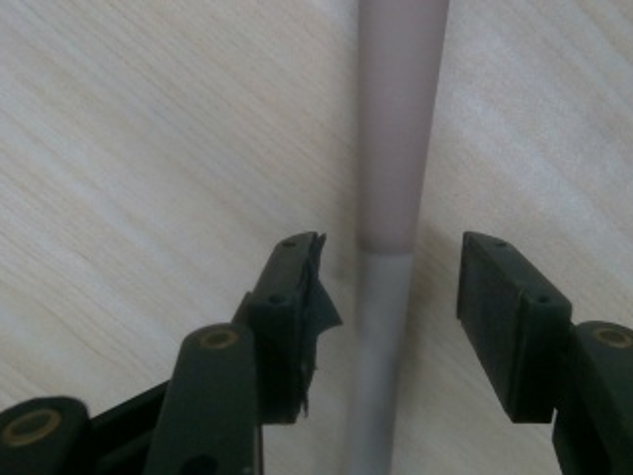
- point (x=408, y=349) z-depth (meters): 0.133
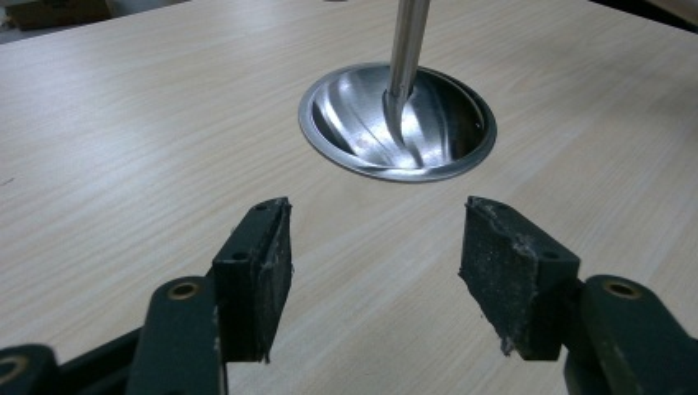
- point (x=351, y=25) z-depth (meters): 0.377
